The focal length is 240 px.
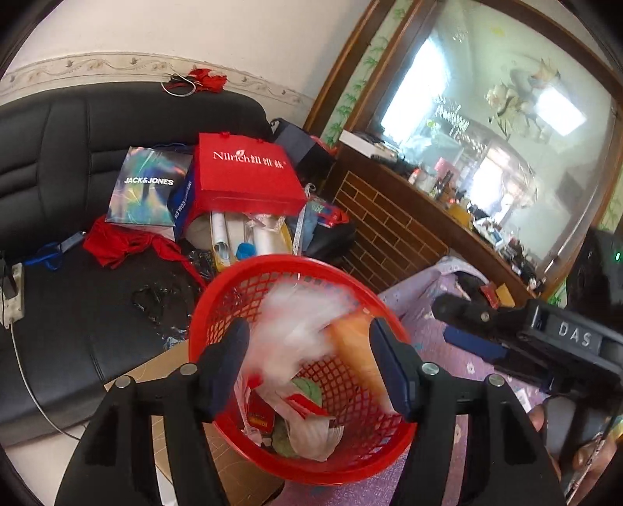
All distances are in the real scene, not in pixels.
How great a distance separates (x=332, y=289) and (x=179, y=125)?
32.53 inches

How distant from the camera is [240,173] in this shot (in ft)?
2.208

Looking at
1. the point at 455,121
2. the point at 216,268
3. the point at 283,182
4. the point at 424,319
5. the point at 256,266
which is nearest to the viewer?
the point at 256,266

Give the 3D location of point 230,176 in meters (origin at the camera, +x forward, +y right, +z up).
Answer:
(0.645, -0.232, 0.243)

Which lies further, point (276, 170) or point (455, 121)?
point (455, 121)

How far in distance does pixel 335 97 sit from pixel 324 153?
1.492ft

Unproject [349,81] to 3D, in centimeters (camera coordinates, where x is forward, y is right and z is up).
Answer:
(107.3, 22.7, 100.5)

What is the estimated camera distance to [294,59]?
1018 millimetres

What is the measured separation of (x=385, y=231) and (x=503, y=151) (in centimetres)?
71.7

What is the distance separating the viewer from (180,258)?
0.612 meters

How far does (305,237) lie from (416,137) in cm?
78.8

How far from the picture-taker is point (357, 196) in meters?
1.085

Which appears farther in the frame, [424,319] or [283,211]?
[283,211]

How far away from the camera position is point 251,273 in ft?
0.663

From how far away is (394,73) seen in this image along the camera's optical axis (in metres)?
0.909

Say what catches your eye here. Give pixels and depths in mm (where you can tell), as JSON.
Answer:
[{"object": "black sofa", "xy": [58, 164]}, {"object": "red gift bag", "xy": [245, 179], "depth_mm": 671}, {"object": "white plastic bag", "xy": [296, 331]}, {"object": "red mesh basket", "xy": [234, 288]}, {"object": "wooden sideboard", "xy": [389, 218], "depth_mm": 994}]

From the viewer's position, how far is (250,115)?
2.969 feet

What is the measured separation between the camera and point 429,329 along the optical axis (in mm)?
310
